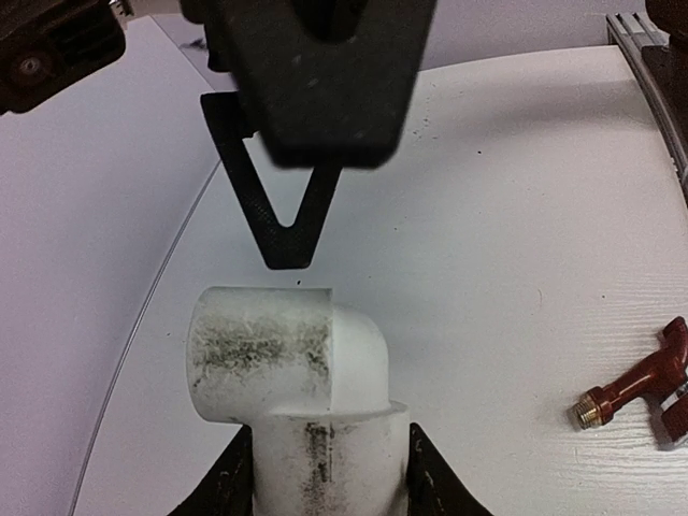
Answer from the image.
Could you estimate how far the point at column 45, row 48 is from the camera in metres? Round it. Reply in plain English.
About 0.08m from the camera.
Could you estimate how far the point at column 128, row 429 is from the camera in metres? Round it. Reply in plain English.
About 0.41m from the camera.
Could you estimate how far the point at column 605, row 197 is from the camera in metres? Round it. Reply in plain English.
About 0.27m from the camera.
Could you estimate how far the point at column 325, row 303 is from the camera in metres? Round it. Reply in plain English.
About 0.08m from the camera.
Could you estimate how far the point at column 228, row 234 is from the camera in metres? Round it. Reply in plain English.
About 0.53m from the camera.
Could you estimate how far the point at column 276, row 347 is from the camera in metres? Round it. Reply in plain English.
About 0.07m from the camera.
Any idea how far the point at column 45, row 48 is from the point at column 228, row 234 in metres? Round it. Reply in plain English.
Roughly 0.45m in a straight line.
I'm wondering how far the point at column 605, row 197 is from the point at column 325, row 303. Measure in metres. Round it. Reply in plain English.
Roughly 0.32m.
